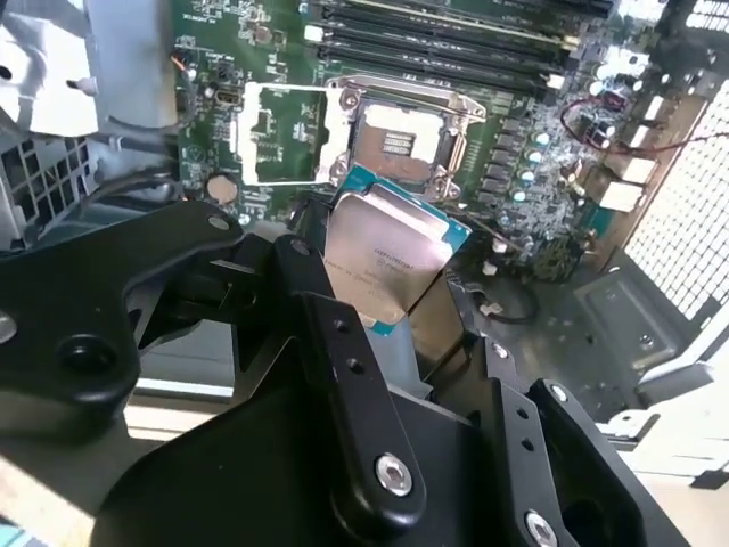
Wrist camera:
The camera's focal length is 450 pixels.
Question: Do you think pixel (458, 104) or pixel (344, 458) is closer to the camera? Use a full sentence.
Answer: Between pixel (458, 104) and pixel (344, 458), the one closer to the camera is pixel (344, 458).

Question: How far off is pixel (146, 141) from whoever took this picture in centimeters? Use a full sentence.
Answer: Pixel (146, 141) appears at a camera distance of 31.0 centimeters.

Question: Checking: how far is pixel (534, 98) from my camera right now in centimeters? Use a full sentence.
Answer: The distance between the camera and pixel (534, 98) comes out to 28.2 centimeters.

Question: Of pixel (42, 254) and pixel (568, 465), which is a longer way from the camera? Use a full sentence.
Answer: Of pixel (42, 254) and pixel (568, 465), the more distant from the viewpoint is pixel (568, 465).

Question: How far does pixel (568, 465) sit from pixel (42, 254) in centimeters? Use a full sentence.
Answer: The distance separating pixel (42, 254) and pixel (568, 465) is roughly 10.9 centimeters.

